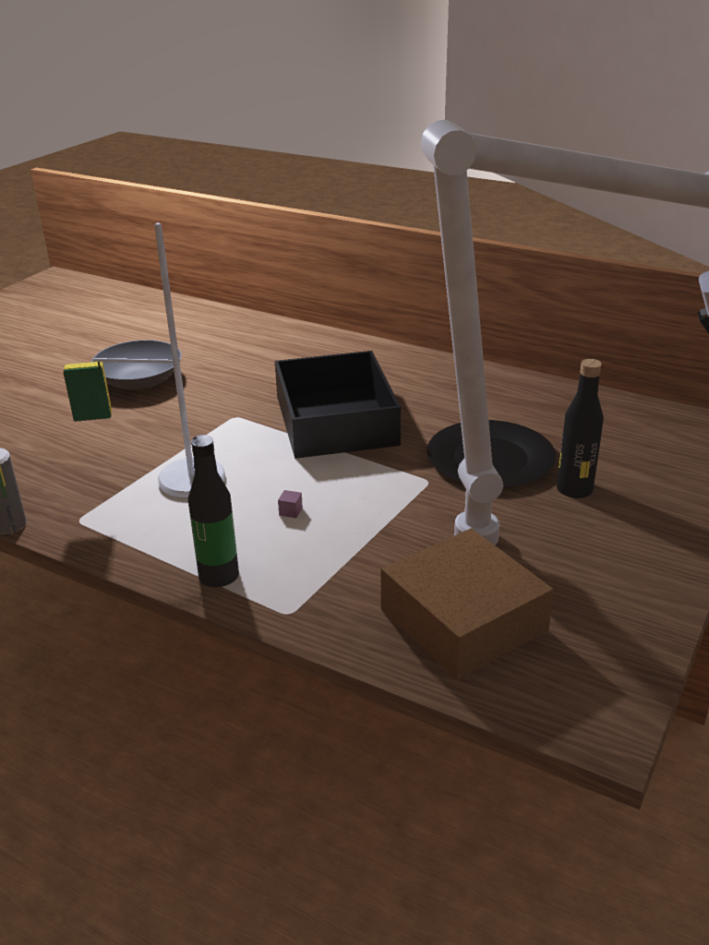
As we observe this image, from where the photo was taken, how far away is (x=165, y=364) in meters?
1.948

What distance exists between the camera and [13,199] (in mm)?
5734

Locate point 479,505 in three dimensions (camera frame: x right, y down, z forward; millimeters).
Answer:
(186, 49, 1391)

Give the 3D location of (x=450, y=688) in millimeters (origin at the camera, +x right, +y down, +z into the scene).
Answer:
(121, 274, 1187)

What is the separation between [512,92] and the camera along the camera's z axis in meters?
5.641

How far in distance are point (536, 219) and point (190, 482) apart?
4144 millimetres

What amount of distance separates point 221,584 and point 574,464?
59.3 centimetres

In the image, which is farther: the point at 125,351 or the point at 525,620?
the point at 125,351

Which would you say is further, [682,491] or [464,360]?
[682,491]

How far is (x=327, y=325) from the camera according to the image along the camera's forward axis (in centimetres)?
213.2

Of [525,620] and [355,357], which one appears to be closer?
[525,620]

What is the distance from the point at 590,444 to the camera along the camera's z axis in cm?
148.2

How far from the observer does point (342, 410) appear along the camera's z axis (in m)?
1.794

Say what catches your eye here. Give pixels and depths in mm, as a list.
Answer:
- plate (509, 451): 1655 mm
- cube (290, 504): 1492 mm

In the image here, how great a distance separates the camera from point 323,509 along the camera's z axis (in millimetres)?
1522

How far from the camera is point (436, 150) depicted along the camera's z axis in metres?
1.086

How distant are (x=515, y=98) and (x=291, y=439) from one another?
465.1 centimetres

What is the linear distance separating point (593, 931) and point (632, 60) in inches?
167.52
